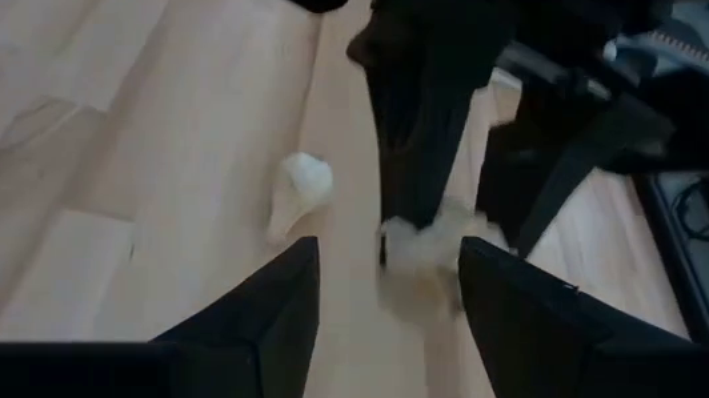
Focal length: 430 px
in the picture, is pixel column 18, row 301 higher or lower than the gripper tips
lower
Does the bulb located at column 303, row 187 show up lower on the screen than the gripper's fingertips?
no
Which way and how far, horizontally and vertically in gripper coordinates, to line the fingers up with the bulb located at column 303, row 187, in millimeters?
left 45, then down 48
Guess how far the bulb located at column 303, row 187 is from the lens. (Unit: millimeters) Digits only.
287
